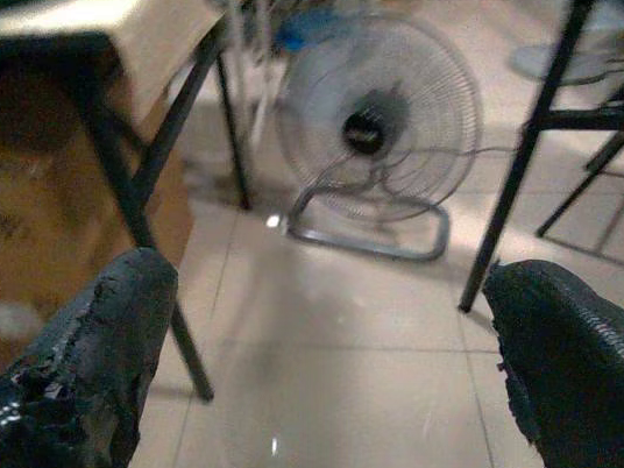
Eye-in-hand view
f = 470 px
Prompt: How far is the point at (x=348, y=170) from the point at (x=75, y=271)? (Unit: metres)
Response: 0.606 m

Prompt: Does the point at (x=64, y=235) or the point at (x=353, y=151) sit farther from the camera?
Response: the point at (x=353, y=151)

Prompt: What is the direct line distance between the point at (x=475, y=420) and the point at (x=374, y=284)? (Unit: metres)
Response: 0.336 m

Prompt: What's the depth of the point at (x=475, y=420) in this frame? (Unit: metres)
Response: 0.817 m

